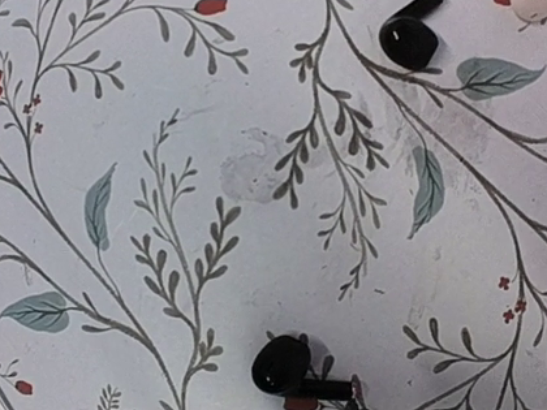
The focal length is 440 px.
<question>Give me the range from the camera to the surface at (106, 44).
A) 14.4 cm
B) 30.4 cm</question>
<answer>A) 14.4 cm</answer>
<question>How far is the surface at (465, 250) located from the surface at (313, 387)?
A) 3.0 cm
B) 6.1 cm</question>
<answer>B) 6.1 cm</answer>
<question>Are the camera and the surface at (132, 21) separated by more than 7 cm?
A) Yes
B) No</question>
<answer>A) Yes</answer>
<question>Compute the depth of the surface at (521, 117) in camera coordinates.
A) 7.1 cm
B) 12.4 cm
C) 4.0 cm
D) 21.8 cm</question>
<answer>B) 12.4 cm</answer>
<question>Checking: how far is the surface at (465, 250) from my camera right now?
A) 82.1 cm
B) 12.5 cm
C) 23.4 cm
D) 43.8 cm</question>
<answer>B) 12.5 cm</answer>
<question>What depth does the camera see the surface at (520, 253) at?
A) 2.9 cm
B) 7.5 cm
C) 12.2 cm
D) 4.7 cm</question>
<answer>C) 12.2 cm</answer>
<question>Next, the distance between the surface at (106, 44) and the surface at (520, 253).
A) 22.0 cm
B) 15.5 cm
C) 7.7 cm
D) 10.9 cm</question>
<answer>B) 15.5 cm</answer>
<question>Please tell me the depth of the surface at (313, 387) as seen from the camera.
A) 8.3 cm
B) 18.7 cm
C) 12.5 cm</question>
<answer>C) 12.5 cm</answer>
